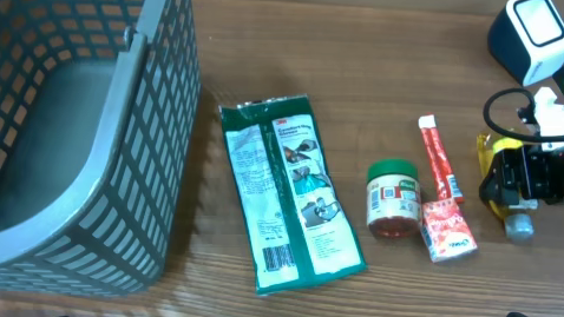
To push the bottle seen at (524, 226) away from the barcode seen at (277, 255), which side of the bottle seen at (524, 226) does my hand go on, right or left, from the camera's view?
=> left
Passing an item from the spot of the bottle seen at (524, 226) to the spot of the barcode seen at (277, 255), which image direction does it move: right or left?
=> left
